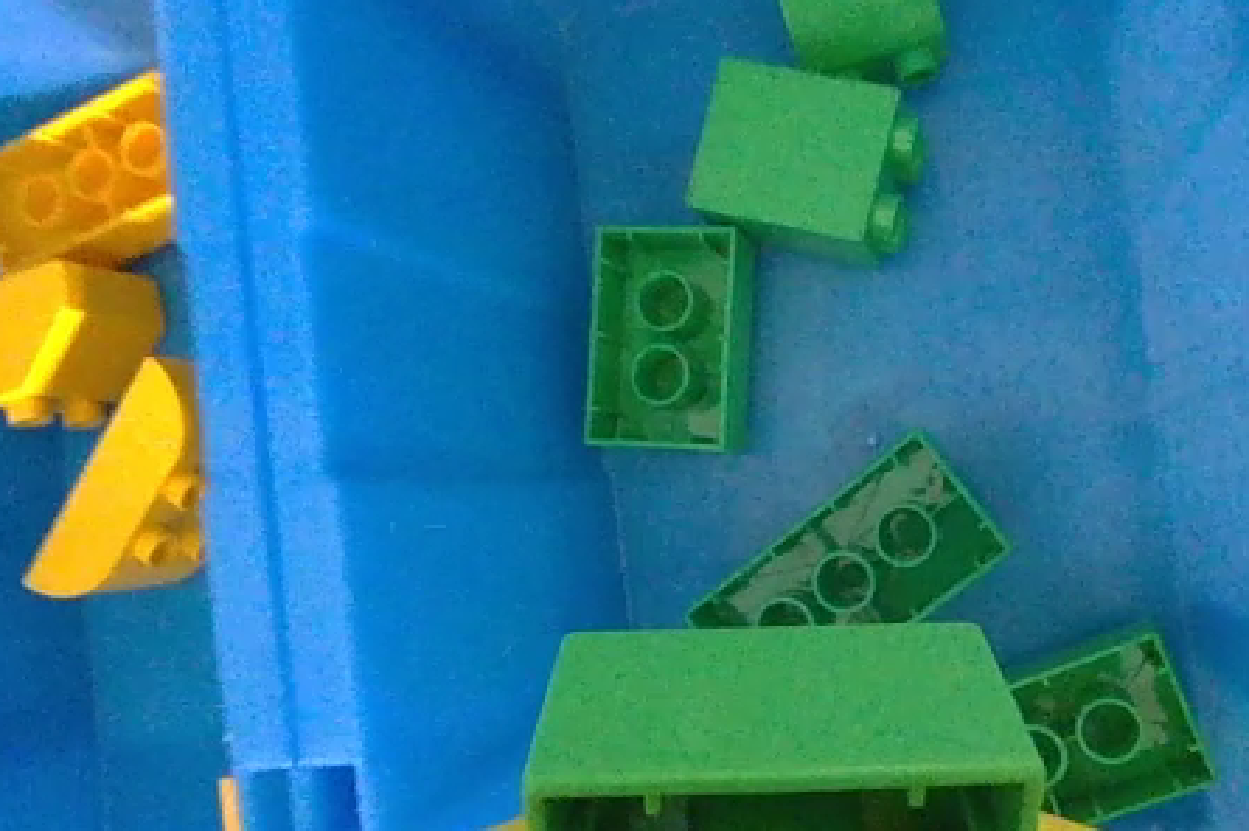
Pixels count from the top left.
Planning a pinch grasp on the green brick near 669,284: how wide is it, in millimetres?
34

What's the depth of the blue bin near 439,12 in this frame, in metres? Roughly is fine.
0.21

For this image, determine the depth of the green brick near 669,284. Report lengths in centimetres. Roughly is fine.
25

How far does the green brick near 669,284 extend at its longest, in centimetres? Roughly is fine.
5

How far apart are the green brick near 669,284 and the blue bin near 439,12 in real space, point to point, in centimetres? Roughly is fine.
7

